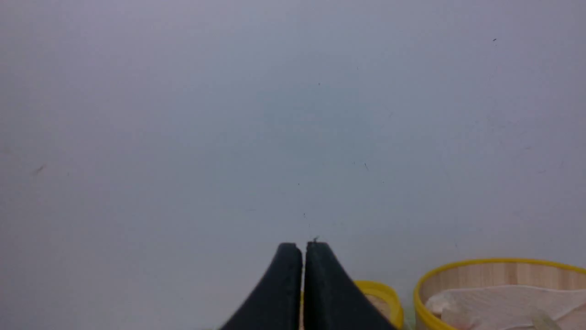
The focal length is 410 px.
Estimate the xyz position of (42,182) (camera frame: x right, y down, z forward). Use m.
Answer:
(-0.383, 0.018, 0.632)

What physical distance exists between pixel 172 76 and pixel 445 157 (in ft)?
1.41

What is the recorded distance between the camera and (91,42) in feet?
1.96

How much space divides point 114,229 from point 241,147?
238mm

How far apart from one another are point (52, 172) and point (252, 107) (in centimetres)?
31.8

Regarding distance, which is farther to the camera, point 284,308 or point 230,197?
point 230,197

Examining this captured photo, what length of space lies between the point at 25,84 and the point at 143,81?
17.1 centimetres

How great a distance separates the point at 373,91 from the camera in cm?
61.9

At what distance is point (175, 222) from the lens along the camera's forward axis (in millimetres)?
648

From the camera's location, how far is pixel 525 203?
653mm

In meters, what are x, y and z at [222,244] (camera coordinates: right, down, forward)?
(-0.115, 0.117, 0.655)

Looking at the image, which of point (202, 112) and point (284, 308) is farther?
point (202, 112)

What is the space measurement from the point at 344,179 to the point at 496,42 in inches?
11.77

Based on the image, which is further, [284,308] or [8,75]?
[8,75]

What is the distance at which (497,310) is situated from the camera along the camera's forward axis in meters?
0.57

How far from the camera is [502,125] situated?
24.84 inches

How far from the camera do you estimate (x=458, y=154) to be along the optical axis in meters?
0.64

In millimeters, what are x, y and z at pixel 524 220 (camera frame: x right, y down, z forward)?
(364, 79, 657)

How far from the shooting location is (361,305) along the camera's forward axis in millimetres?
81

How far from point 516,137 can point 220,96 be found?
0.45m

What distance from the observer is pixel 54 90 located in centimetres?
60.7
